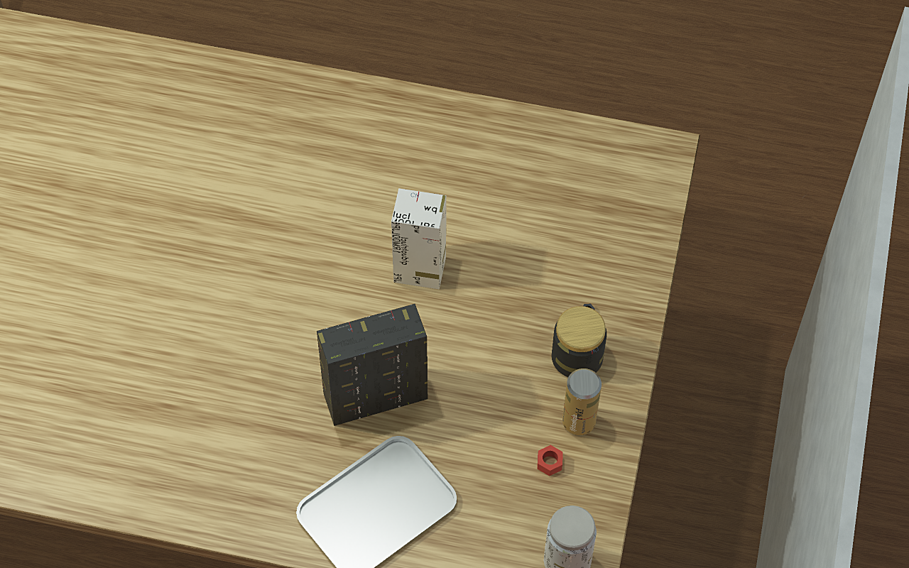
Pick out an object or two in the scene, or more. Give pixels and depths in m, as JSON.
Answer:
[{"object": "box", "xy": [419, 238], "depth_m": 3.070}]

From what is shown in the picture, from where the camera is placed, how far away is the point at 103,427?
3.065 m

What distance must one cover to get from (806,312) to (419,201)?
3.378 ft

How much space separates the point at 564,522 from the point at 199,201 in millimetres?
887

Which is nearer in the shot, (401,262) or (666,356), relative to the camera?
(401,262)

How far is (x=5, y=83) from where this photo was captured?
340.5cm

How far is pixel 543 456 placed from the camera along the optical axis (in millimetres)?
3034

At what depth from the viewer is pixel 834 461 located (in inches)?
108.60

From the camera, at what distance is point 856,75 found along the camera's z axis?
439.7 centimetres

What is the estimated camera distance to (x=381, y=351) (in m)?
2.909

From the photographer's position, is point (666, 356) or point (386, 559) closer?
point (386, 559)

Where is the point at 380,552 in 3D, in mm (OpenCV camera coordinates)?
(-112, 409, 2958)

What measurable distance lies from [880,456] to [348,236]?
130.4cm

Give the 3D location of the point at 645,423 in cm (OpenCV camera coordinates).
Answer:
(30.3, 22.1, 307.6)

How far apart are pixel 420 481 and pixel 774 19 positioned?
1897 millimetres

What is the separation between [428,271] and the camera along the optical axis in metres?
3.154

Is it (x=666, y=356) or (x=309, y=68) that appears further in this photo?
(x=666, y=356)

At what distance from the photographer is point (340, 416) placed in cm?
304.8
